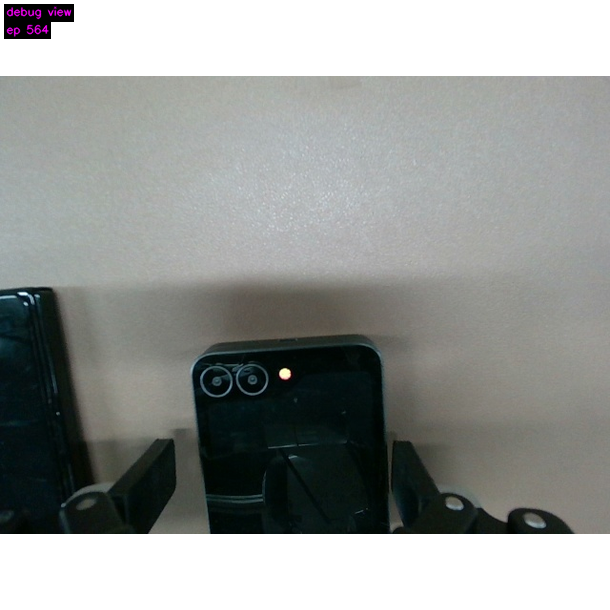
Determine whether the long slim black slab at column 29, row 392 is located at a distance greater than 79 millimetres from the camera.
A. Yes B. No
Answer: A. Yes
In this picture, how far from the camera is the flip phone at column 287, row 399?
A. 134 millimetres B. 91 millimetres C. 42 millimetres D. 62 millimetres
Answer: A. 134 millimetres
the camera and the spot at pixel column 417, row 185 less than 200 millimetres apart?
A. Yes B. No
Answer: A. Yes
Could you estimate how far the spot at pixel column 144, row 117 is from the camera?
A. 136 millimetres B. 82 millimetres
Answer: A. 136 millimetres
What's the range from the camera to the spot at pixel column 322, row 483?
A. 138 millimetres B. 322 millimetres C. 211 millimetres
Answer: A. 138 millimetres
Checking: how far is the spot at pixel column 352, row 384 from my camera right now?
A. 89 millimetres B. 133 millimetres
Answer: B. 133 millimetres
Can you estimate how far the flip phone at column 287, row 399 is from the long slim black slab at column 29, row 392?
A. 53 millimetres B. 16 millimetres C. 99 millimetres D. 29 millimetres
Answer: C. 99 millimetres
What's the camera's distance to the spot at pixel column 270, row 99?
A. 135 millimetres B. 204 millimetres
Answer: A. 135 millimetres
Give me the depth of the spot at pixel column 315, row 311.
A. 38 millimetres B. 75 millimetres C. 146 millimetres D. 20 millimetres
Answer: C. 146 millimetres
